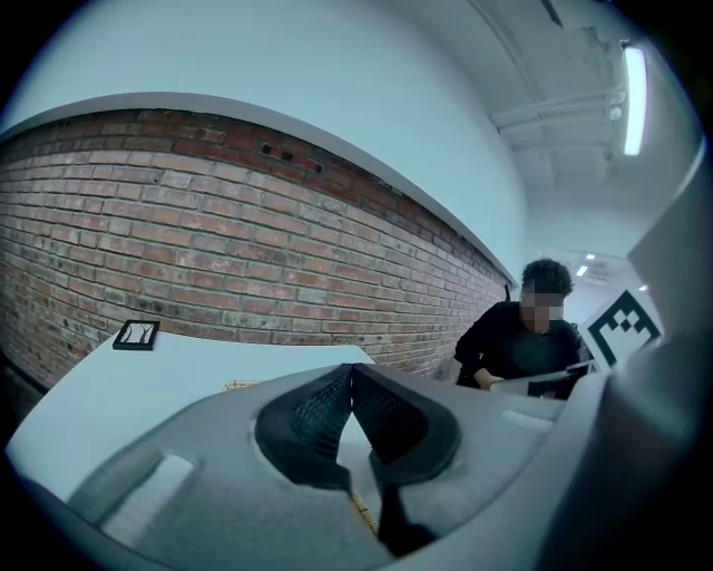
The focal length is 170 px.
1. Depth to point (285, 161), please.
47.5 cm, roughly.
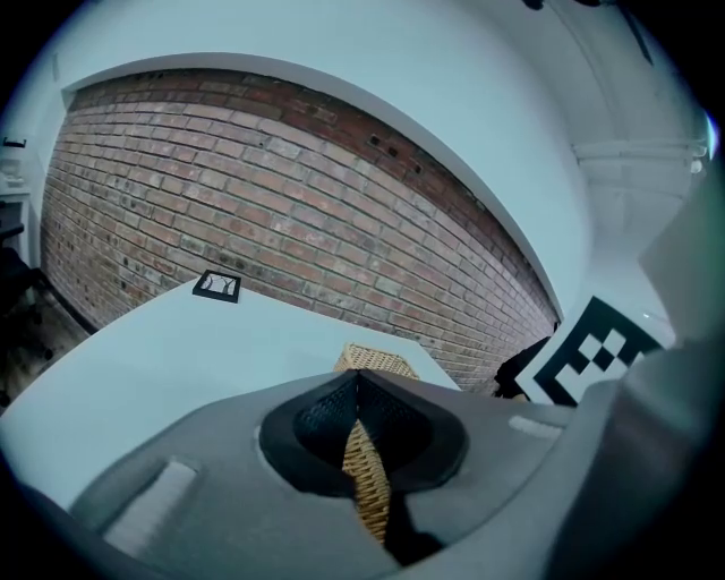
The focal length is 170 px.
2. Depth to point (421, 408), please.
6.2 cm, roughly.
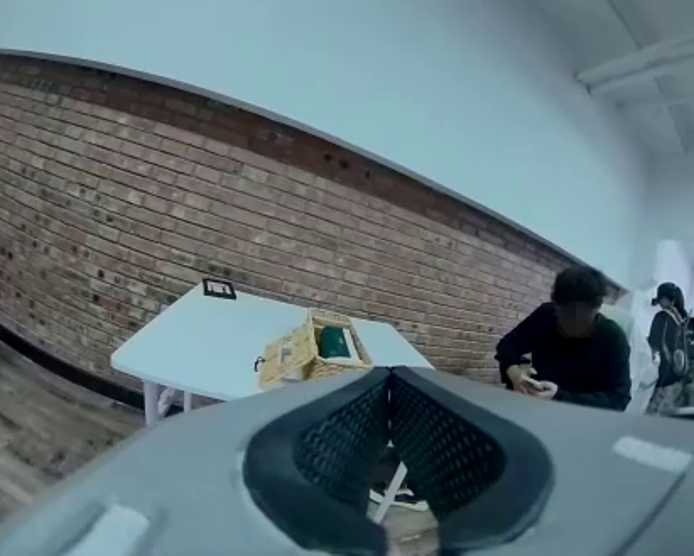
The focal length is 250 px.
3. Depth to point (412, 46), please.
85.1 cm, roughly.
